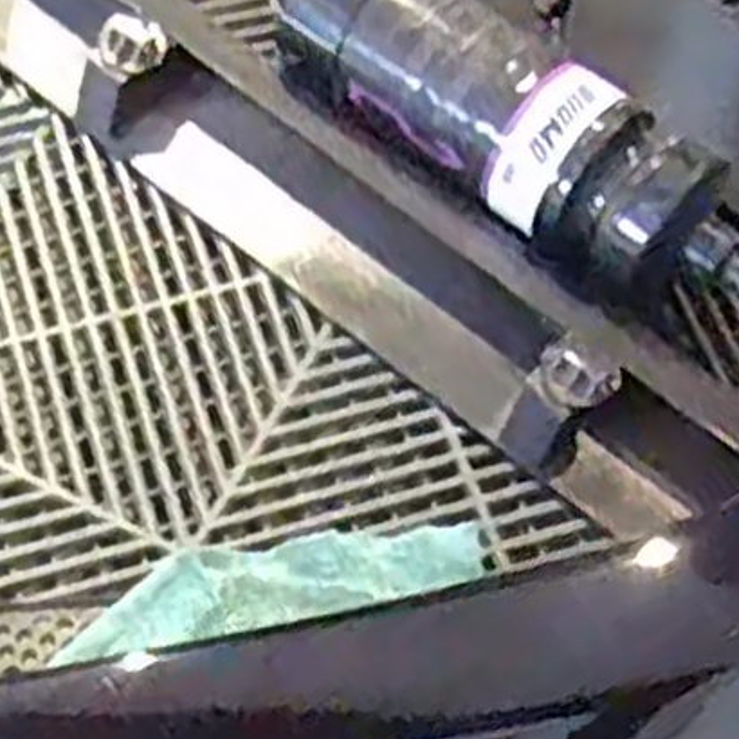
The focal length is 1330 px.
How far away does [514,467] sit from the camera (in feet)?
2.05

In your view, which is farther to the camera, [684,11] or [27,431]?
[684,11]

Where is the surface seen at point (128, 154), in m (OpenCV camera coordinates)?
(-0.127, -0.111, 0.712)

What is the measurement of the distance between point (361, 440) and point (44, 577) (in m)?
0.16

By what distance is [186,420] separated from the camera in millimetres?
635

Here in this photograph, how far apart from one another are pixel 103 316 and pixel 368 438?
14.7 centimetres

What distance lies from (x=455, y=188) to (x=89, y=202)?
18.8cm

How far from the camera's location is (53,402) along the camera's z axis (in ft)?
2.09

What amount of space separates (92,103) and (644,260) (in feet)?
0.97

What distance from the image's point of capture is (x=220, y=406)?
63.9 cm

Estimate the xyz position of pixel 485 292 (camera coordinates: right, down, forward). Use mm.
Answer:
(56, -36, 655)

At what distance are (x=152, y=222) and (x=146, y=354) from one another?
0.08 m

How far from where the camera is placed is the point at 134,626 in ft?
1.79

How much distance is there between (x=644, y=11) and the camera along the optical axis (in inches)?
28.33

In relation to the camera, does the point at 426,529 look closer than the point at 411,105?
Yes

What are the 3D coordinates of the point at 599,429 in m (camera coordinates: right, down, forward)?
(0.106, 0.029, 0.621)

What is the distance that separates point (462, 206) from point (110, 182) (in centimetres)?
18.4

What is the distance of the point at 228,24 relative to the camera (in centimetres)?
72.6

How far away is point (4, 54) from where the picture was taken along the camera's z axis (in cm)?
74.6

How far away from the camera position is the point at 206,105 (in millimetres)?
707
